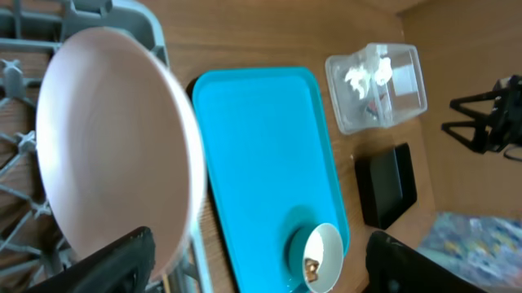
### Tell me how much farther the gripper must advance to line up with the round pale pink plate at (122, 159).
10.8 cm

### Gripper needs to go left or right to reach the round pale pink plate at (122, 159)?
left

